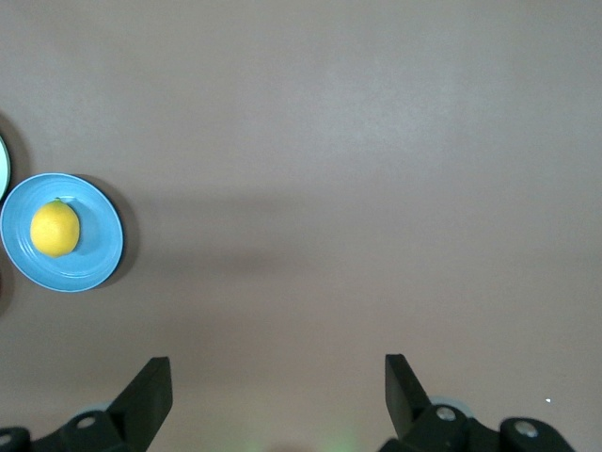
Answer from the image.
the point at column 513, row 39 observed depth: 21.3 in
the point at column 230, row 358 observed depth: 25.9 in
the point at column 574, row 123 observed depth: 22.3 in
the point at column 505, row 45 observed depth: 21.4 in
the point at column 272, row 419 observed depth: 26.9 in
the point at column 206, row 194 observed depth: 23.5 in
